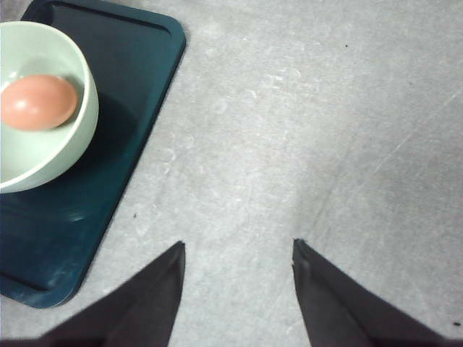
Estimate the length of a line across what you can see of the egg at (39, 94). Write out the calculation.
Actual size ≈ 4.2 cm
Endpoints: (39, 74), (39, 129)
Size in the image = 129 - 74 = 55 px
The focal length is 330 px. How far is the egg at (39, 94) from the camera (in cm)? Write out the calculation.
Depth = focal length × actual size / size in the image = 330 × 4.2 / 55 = 25.2 cm
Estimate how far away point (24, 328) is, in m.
0.242
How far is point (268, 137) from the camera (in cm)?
27.7
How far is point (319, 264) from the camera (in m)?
0.103
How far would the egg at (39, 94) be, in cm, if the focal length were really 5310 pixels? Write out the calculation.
Depth = focal length × actual size / size in the image = 5310 × 4.2 / 55 = 405.5 cm
